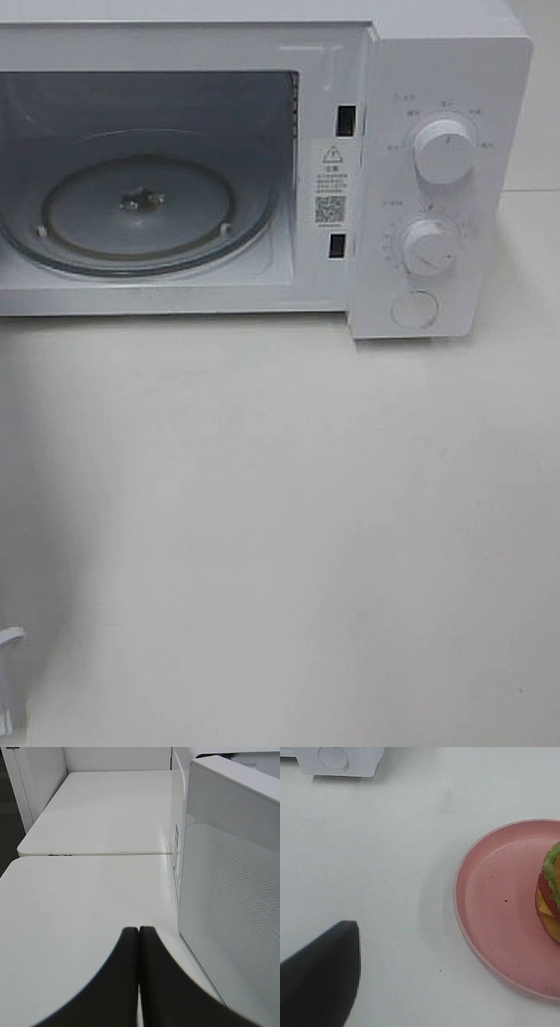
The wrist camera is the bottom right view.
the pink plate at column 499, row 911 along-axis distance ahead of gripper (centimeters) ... 25.4
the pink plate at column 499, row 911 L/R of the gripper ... right
